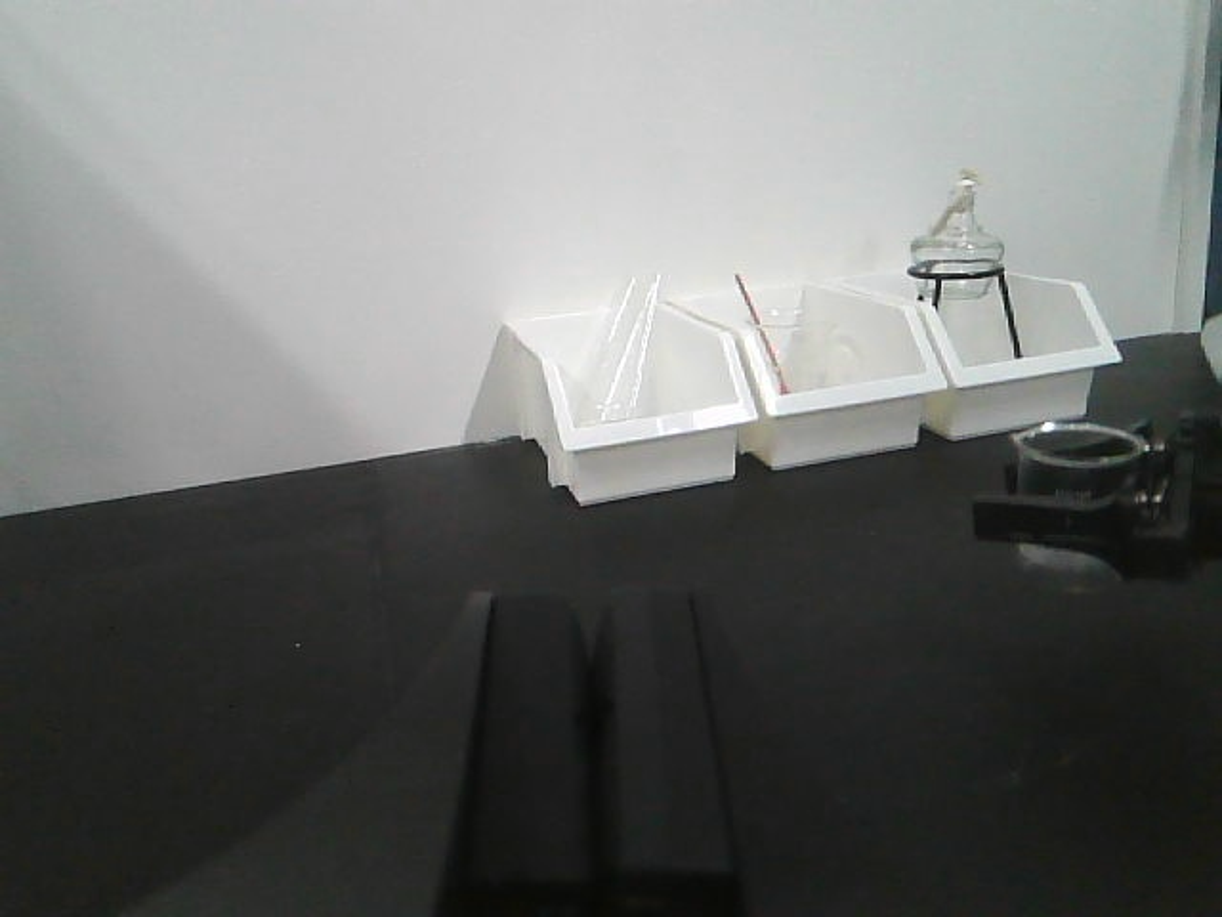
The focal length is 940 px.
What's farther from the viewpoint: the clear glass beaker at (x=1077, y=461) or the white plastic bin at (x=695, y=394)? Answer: white plastic bin
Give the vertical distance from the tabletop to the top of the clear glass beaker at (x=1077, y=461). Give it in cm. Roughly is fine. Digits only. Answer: 12
